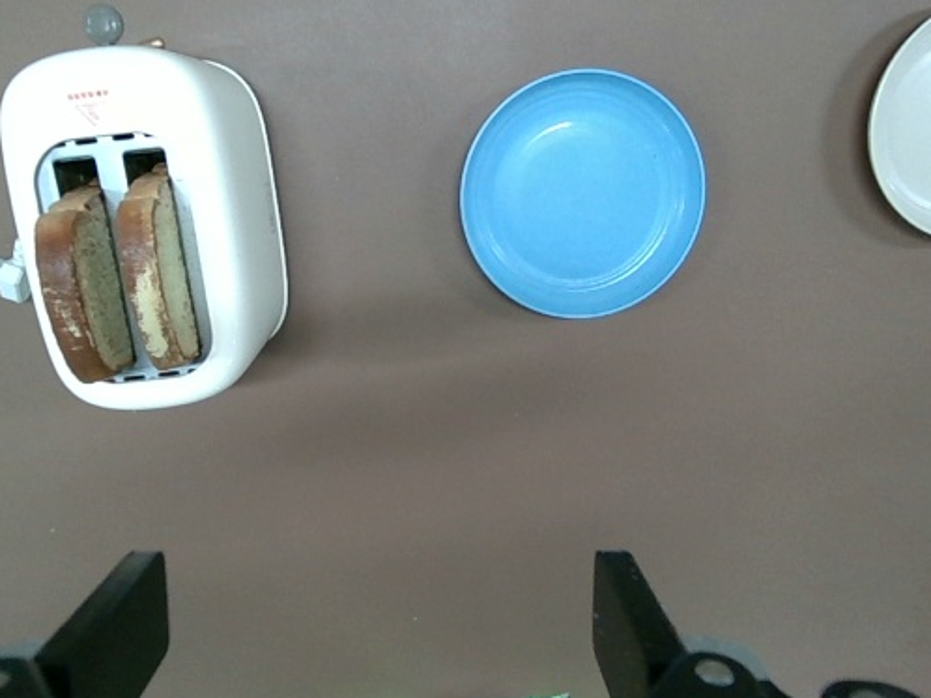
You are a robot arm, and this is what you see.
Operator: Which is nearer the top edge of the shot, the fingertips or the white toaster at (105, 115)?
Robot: The white toaster at (105, 115).
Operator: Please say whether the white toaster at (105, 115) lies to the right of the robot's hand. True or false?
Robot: False.
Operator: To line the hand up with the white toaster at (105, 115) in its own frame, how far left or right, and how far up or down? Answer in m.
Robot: Left by 0.178 m / up by 0.142 m.
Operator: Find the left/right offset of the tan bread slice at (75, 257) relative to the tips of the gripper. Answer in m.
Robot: Left by 0.177 m.
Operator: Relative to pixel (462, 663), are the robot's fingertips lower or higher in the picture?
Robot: Higher.
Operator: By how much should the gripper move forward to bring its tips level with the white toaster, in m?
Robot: 0.267 m.
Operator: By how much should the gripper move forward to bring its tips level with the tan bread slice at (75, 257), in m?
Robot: 0.223 m.
